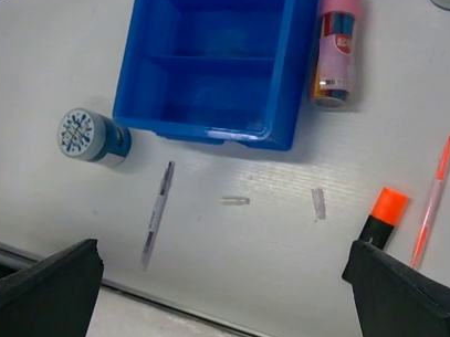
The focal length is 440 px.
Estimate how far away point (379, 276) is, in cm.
11.7
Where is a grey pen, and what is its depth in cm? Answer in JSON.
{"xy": [154, 228], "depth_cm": 56.1}
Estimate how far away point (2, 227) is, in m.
0.678
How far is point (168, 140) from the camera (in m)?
0.565
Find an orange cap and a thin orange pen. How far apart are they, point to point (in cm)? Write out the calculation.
Orange cap: at (389, 208), depth ≈ 43.3 cm
Thin orange pen: at (436, 191), depth ≈ 42.6 cm
Difference in the image plane ≈ 4.7 cm
Depth difference = 43.3 - 42.6 = 0.7 cm
Straight-line distance = sqrt(difference in the image plane^2 + depth difference^2) = sqrt(4.7^2 + 0.7^2) = 4.8 cm
